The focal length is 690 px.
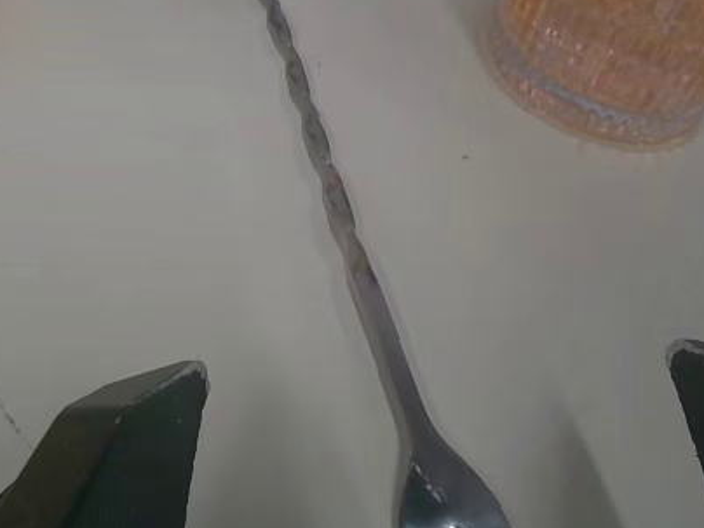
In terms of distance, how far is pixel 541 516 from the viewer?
11.6 cm

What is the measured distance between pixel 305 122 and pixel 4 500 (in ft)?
0.411

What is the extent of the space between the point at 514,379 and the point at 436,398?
17mm

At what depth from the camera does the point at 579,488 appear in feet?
0.394

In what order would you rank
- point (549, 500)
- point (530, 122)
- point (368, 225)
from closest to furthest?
1. point (549, 500)
2. point (368, 225)
3. point (530, 122)

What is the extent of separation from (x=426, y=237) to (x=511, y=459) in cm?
5.4

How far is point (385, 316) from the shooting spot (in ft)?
0.454

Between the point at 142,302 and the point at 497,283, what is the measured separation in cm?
7.4

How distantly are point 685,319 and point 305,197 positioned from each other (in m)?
0.090

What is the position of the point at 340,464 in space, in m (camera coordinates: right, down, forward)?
(-0.002, 0.035, 0.117)

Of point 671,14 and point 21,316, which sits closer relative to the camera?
point 21,316

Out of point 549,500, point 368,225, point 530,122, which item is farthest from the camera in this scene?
point 530,122

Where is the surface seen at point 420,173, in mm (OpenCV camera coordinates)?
(17, -22, 168)

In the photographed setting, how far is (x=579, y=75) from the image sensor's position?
177 mm

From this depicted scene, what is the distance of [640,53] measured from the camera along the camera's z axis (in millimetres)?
167

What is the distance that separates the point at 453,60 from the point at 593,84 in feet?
0.142

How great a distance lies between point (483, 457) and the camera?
0.121 metres

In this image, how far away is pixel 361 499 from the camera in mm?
113

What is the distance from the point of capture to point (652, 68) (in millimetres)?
169

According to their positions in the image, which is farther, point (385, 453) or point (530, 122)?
point (530, 122)

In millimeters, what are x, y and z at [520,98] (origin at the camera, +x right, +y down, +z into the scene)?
(47, -46, 192)

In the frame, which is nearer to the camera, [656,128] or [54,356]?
[54,356]

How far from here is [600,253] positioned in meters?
0.161
